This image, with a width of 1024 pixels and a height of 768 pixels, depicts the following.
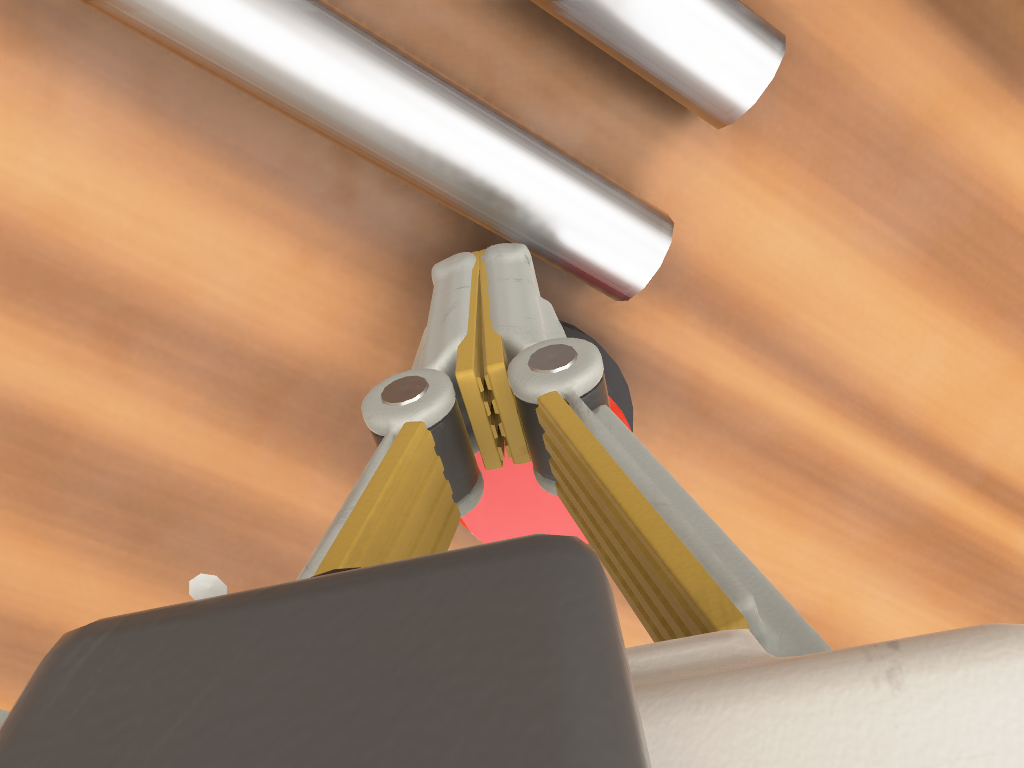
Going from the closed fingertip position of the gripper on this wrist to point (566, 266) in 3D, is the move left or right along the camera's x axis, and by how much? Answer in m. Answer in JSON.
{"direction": "right", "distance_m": 0.019}

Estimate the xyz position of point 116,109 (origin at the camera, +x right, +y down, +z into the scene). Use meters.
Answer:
(-0.095, -0.066, 0.172)

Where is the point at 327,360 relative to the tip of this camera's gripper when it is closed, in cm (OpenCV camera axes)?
(-4.7, 0.9, 2.9)

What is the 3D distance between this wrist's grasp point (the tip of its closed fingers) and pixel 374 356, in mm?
47

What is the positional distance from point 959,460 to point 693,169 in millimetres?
148

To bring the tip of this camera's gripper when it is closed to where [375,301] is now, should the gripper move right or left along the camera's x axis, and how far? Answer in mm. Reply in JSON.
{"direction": "left", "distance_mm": 33}

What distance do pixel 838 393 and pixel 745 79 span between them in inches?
4.50

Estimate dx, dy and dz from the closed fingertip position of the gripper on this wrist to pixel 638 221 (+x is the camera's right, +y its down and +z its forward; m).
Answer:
(0.036, -0.024, 0.002)

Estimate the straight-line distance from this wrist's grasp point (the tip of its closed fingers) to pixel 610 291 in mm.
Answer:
34

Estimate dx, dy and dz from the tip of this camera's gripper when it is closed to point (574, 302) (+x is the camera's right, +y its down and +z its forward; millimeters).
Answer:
(23, -8, 36)

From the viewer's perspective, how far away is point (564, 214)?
6.62 inches

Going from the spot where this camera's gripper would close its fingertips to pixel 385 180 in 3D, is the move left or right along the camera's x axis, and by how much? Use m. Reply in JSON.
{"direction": "left", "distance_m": 0.028}

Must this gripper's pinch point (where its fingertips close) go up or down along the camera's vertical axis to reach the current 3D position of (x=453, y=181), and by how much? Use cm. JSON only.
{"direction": "up", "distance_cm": 3.1}

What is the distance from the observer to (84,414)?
0.635 feet

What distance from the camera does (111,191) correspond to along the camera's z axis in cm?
17.7

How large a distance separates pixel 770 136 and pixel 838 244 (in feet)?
0.13

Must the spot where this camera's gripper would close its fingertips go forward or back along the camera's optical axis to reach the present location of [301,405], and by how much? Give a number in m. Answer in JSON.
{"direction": "forward", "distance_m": 0.032}

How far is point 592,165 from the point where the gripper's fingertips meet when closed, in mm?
57

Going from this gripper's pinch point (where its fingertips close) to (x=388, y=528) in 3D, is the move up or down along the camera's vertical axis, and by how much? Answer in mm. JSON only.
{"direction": "down", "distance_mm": 37}

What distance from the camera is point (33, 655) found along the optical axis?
0.703 feet
